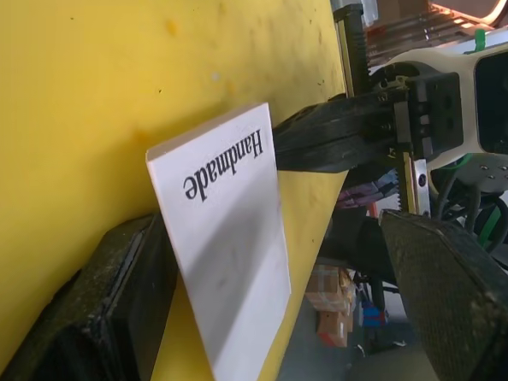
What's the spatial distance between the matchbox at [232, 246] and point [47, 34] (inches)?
Approx. 2.6 inches.
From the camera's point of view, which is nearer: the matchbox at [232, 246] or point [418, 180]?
The matchbox at [232, 246].
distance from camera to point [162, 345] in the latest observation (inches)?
Approx. 3.4 inches.
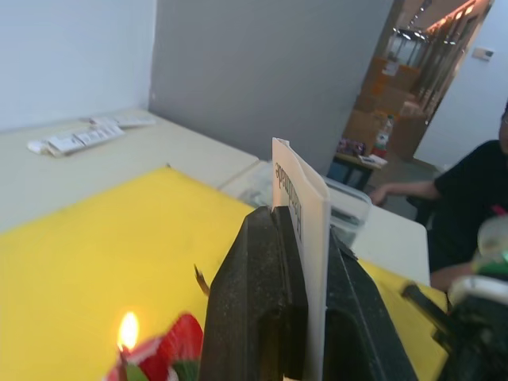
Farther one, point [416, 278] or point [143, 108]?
Point [143, 108].
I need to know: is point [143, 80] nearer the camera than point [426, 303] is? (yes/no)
No.
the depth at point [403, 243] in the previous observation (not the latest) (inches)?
Approx. 3.5 inches.
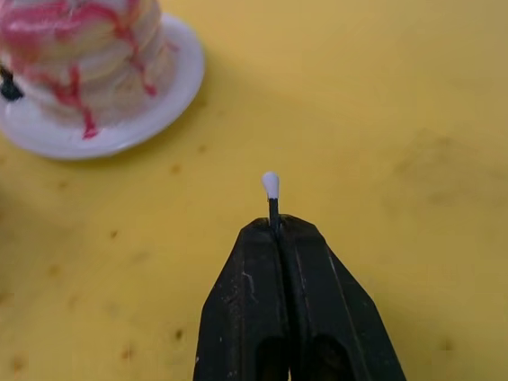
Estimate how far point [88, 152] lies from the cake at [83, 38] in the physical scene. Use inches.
Approx. 2.2 inches.
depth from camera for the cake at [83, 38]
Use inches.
Approx. 5.7 inches.
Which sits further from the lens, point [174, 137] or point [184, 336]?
Point [174, 137].
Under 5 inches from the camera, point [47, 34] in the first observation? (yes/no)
Yes.
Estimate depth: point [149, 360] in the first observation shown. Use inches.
Approx. 2.7 inches.
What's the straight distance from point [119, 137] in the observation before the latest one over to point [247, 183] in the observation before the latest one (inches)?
Approx. 11.7 inches.
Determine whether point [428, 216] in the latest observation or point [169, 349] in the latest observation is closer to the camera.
Point [169, 349] in the latest observation.
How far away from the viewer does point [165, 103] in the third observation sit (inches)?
Approx. 7.3 inches.
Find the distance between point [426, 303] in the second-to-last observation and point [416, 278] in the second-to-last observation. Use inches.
Approx. 10.6 inches.
